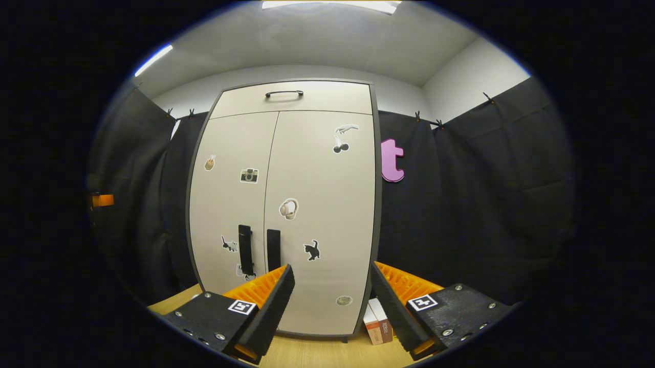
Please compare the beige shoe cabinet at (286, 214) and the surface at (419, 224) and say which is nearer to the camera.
the beige shoe cabinet at (286, 214)
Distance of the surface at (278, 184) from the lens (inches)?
14.5 in
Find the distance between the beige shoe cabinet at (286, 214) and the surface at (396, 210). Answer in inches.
26.9 in
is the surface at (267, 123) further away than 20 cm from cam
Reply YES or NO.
YES
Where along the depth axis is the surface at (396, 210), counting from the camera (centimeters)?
84.0 cm
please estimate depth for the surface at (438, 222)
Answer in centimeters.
80.8 cm
